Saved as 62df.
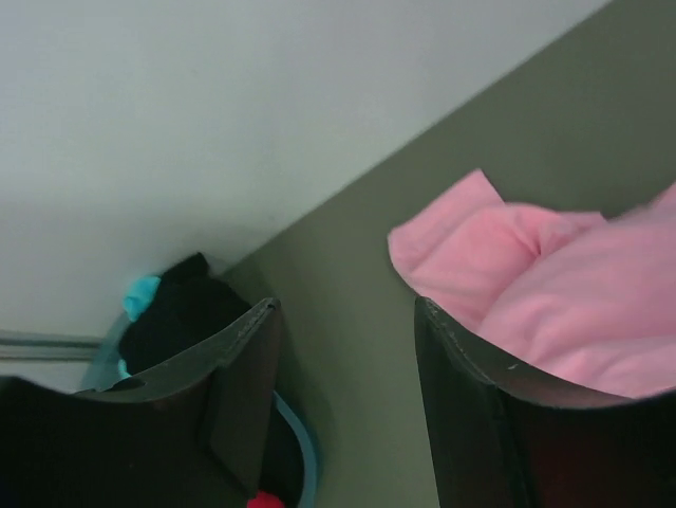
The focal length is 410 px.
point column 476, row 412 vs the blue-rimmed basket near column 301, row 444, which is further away The blue-rimmed basket near column 301, row 444
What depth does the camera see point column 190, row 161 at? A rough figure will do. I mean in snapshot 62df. 40 cm
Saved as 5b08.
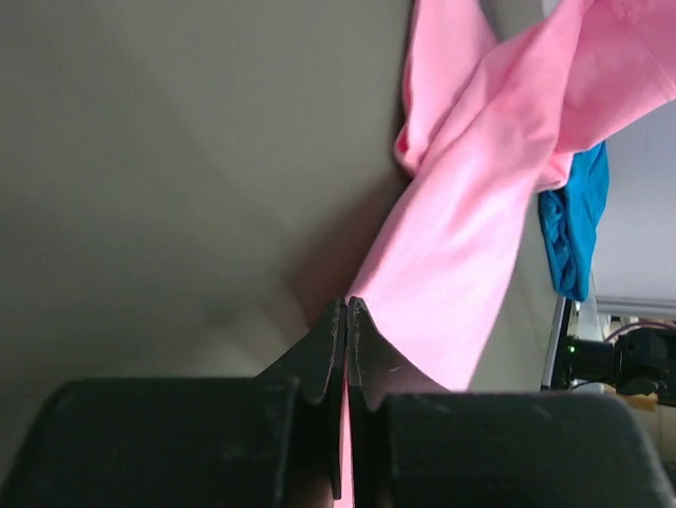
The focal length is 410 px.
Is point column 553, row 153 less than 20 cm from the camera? Nope
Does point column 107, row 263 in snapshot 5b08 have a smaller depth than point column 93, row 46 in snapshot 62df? Yep
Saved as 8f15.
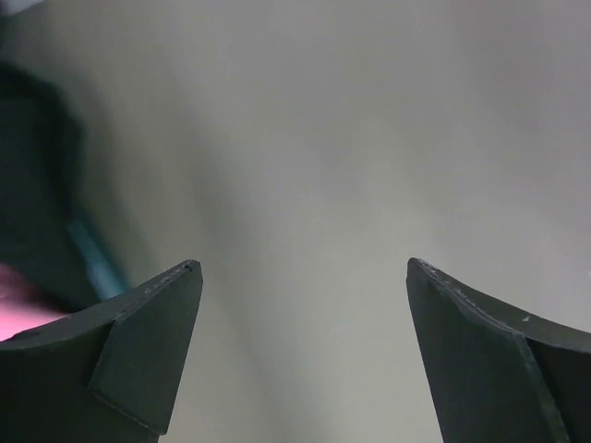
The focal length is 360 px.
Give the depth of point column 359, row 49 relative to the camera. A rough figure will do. 30 cm
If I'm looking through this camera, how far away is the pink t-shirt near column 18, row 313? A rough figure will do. 28 cm
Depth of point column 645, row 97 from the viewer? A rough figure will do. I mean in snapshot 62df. 41 cm
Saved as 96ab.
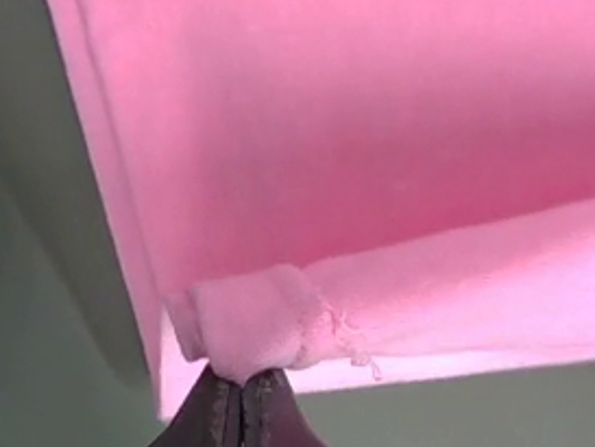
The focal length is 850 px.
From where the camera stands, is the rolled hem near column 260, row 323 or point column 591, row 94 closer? The rolled hem near column 260, row 323
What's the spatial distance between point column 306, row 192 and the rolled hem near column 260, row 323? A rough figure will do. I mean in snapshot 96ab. 8 cm
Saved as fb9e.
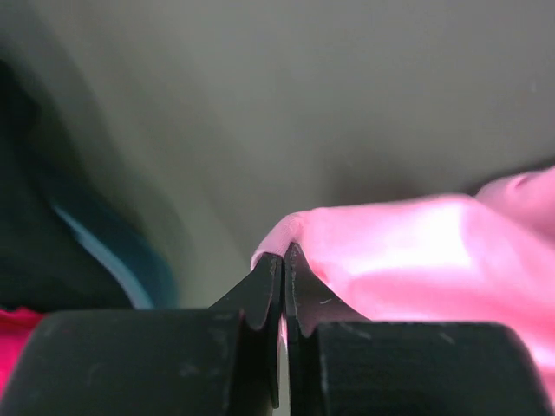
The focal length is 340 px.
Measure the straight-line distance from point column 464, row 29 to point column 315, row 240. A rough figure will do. 15 cm
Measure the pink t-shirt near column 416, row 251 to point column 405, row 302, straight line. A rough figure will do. 4 cm
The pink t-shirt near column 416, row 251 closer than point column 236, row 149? Yep
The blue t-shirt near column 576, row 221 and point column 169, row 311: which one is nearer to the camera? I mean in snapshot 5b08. Point column 169, row 311
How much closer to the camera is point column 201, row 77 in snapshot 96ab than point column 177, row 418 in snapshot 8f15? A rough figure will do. 15 cm
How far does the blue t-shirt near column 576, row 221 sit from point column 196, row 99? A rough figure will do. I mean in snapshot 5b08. 54 cm
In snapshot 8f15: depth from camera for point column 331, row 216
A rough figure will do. 32 cm
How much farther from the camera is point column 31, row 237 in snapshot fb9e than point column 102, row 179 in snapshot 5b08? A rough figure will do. 8 cm
